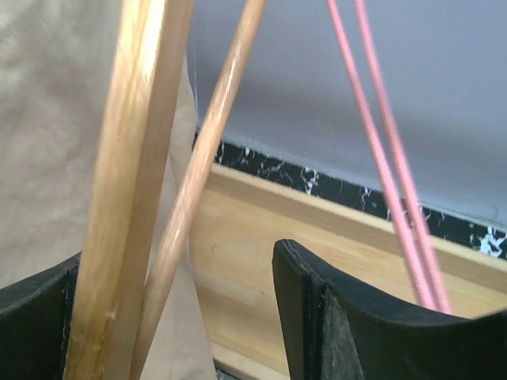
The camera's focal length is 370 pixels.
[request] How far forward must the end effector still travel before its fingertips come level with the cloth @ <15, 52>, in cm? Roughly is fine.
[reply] 8cm
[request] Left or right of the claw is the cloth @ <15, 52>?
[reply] left
